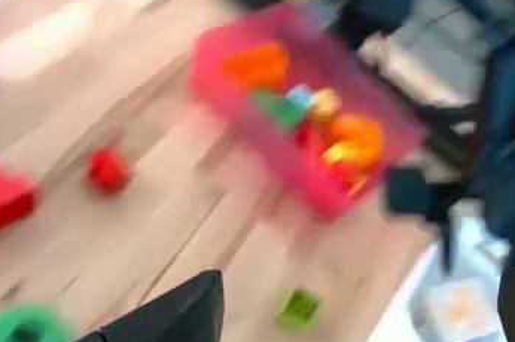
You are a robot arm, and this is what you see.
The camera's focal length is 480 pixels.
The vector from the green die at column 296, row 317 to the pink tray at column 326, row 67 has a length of 37 cm.
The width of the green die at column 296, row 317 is 3 cm.
